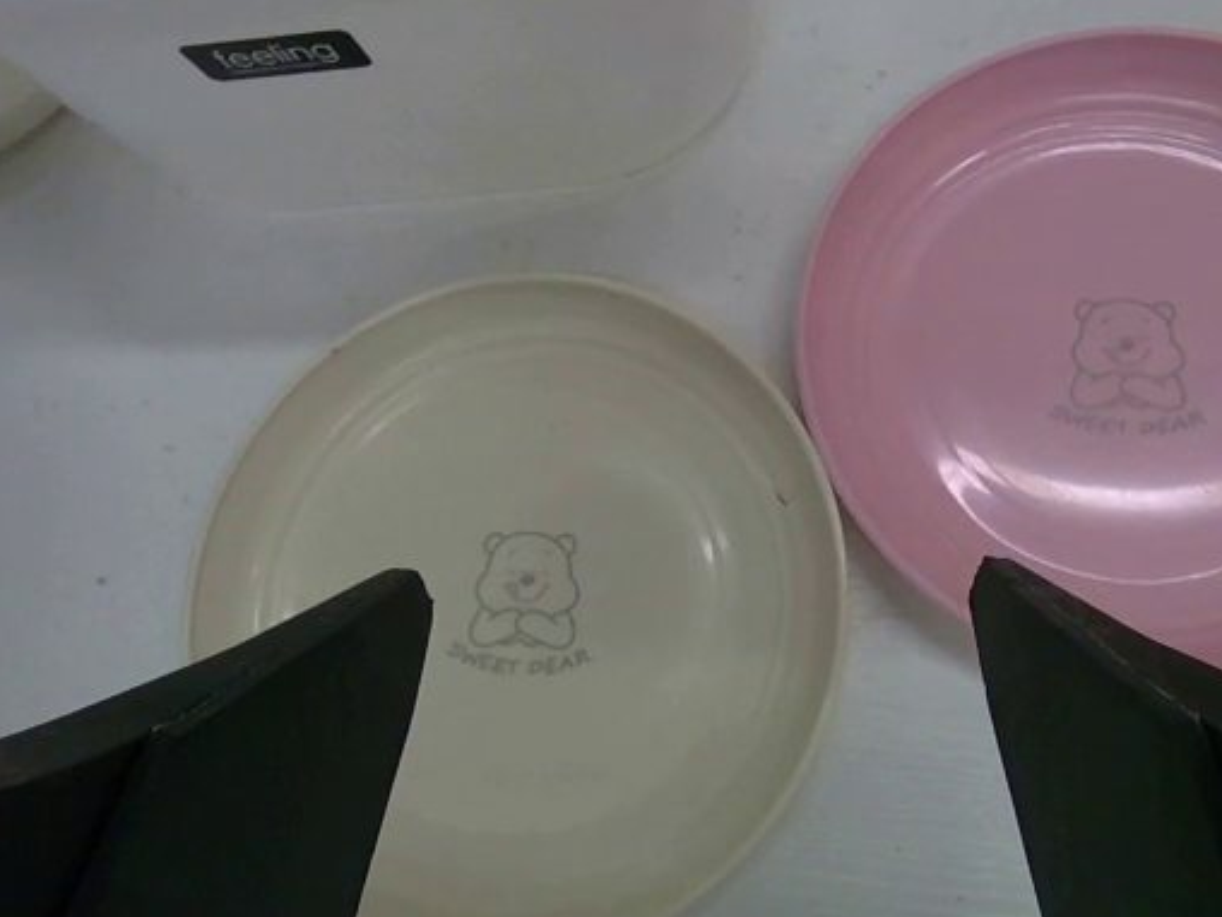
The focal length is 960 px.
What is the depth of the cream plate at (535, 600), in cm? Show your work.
Real size ≈ 20.2 cm
Opposite edges: (366, 328), (712, 884)
Size in pixels = √((712 − 366)² + (884 − 328)²) = 655 px
Depth = focal length × real size / size in pixels = 960 × 20.2 / 655 = 29.6 cm
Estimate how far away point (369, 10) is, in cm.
21.9
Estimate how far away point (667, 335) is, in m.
0.304
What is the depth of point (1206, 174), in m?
0.304
